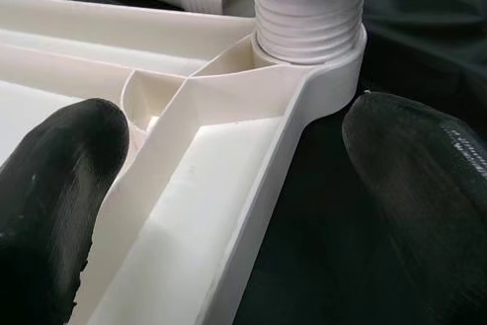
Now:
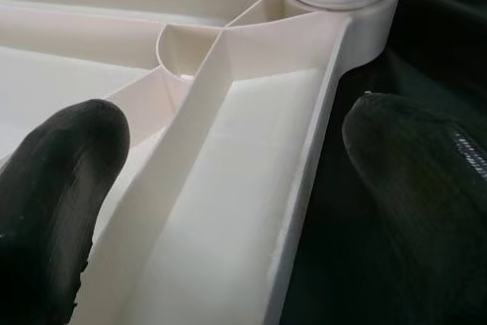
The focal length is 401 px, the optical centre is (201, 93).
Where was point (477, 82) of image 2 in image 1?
hidden
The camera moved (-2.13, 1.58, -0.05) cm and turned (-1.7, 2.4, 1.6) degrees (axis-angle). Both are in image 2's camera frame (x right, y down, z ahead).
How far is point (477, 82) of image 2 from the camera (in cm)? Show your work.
In image 1: hidden, so can't triangulate
Depth by eye ~ 19.1 cm
